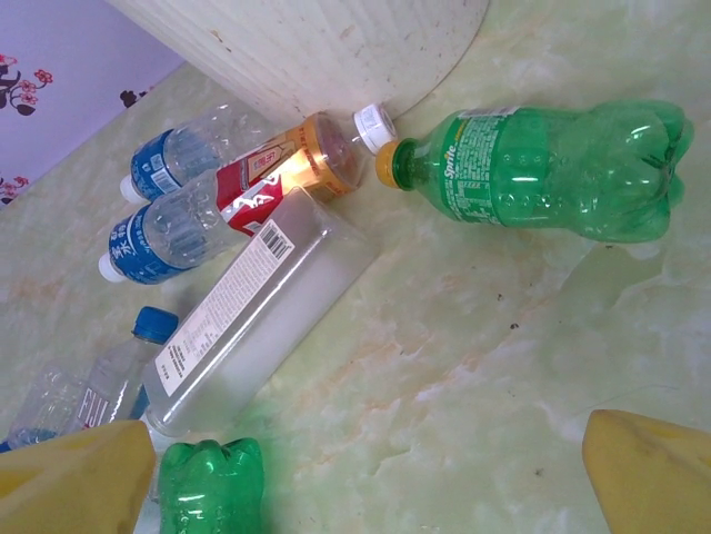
Which way should I push the green Sprite bottle located at (591, 172) to get it farther from the yellow cap located at (383, 160): right or left, from the camera's view?
right
If the image were mistakenly rotated 180 degrees, which side of centre would the green Sprite bottle located at (591, 172) land on, left or right?
left
In a depth map where nearer surfaces are rendered brighter, which of the green Sprite bottle located at (591, 172) or the yellow cap located at (383, 160) would appear darker?
the yellow cap
With y pointing up, when moving the mouse from the white barcode label located at (270, 247) to the yellow cap located at (383, 160), is the vertical offset positive or negative?
positive
Which side of the white barcode label located at (270, 247), right or left in the image, would need padding to protect it from a sideways knock against the yellow cap located at (383, 160)?
right
